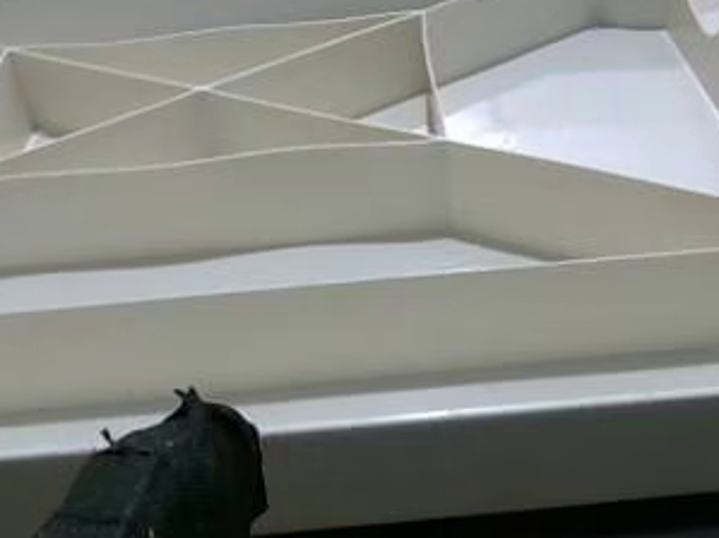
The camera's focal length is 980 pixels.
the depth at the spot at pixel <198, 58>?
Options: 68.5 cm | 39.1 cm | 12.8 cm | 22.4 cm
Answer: 39.1 cm
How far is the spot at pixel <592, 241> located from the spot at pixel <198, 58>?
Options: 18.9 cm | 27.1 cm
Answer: 18.9 cm
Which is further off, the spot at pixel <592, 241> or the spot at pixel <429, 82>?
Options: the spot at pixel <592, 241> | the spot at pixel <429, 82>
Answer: the spot at pixel <429, 82>
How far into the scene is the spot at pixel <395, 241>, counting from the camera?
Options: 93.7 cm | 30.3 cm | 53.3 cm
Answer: 30.3 cm
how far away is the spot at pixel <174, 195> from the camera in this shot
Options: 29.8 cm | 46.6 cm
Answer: 29.8 cm
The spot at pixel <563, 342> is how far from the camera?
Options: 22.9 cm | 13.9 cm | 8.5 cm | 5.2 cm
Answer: 22.9 cm
